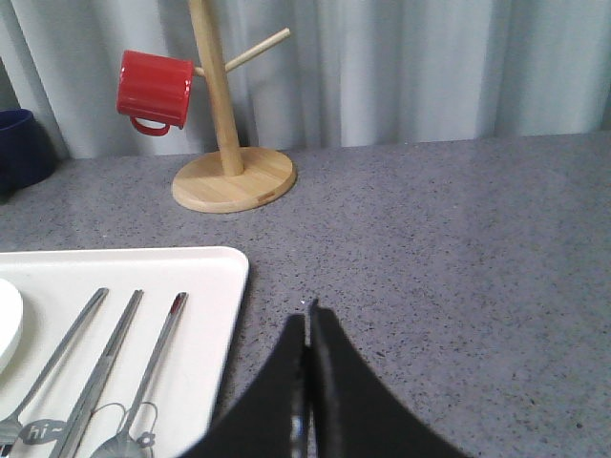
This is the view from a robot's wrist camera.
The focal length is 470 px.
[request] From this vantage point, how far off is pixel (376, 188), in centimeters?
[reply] 53.8 centimeters
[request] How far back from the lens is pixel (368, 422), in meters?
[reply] 0.069 meters
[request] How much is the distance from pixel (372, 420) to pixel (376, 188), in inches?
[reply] 18.8 inches
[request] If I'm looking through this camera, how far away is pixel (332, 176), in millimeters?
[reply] 567 millimeters
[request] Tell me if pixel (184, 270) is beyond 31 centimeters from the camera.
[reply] Yes
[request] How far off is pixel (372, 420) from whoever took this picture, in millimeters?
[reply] 69 millimeters
